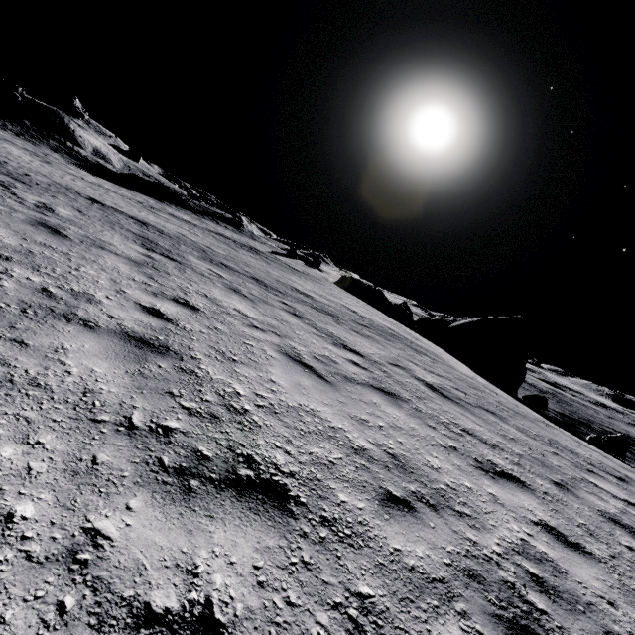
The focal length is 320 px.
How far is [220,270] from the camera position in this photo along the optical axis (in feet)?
36.0

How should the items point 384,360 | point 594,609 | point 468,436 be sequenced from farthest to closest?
point 384,360
point 468,436
point 594,609

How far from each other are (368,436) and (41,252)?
556 cm

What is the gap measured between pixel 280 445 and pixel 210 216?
43.4 m

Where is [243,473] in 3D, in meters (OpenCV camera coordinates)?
(-0.55, 1.17, 2.38)

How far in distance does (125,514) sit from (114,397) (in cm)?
111

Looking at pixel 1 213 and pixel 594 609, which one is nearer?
pixel 594 609

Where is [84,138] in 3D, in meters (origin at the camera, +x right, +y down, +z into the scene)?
(-37.19, -28.63, 50.75)

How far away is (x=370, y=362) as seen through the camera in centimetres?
764

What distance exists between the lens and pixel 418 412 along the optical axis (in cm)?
564

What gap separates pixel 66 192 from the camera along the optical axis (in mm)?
12125

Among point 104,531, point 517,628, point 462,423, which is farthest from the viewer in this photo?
point 462,423

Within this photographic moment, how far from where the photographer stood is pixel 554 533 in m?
3.62

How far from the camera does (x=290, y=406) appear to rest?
374 centimetres

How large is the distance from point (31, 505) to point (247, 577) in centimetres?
114

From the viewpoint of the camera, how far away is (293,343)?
6.33 meters

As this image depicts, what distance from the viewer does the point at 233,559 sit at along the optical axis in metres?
1.75

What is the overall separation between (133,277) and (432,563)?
19.7 ft

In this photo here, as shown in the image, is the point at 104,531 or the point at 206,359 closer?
the point at 104,531

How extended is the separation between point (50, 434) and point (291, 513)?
64.3 inches

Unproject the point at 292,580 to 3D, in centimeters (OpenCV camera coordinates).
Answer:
(-14, 147, 177)

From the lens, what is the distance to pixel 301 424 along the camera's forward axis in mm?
3459

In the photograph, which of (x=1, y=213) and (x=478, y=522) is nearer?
(x=478, y=522)
